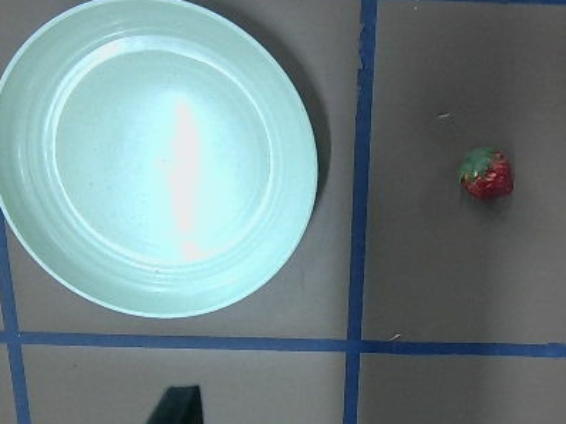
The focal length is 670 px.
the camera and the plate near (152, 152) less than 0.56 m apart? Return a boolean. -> true
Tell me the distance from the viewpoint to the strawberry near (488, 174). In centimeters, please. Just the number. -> 39.8
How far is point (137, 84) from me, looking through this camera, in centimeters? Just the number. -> 42.2
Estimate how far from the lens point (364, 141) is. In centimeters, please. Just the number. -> 42.5
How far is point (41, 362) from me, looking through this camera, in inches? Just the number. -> 19.3
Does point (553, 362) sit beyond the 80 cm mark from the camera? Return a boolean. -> false
